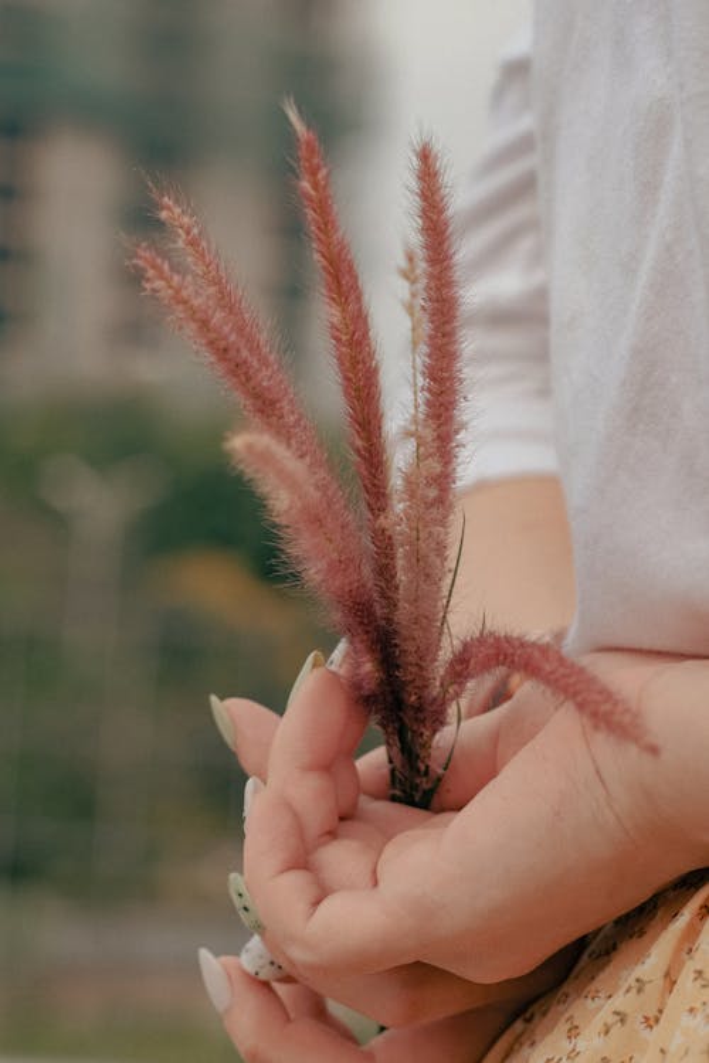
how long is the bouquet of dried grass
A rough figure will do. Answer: Roughly 200 mm.
